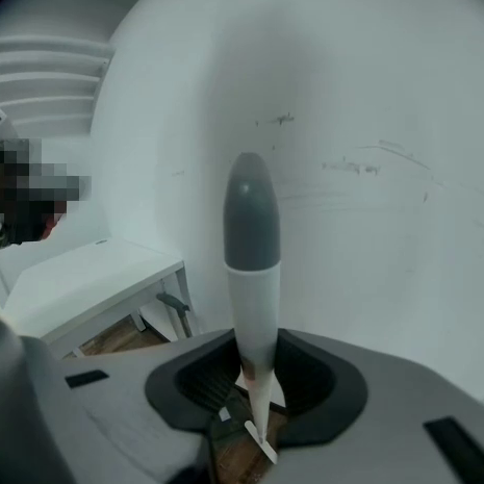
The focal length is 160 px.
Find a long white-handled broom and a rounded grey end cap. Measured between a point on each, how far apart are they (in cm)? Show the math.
Long white-handled broom: at (252, 294), depth: about 7.4 cm
Rounded grey end cap: at (250, 214), depth: about 6.2 cm
Difference in the image plane: about 3.5 cm
Depth difference = 7.4 - 6.2 = 1.2 cm
Total distance = sqrt(difference in the image plane^2 + depth difference^2) = sqrt(3.5^2 + 1.2^2) = 3.7 cm
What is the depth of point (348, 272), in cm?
24.9
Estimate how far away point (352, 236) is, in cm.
23.0
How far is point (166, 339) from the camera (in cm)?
91.5
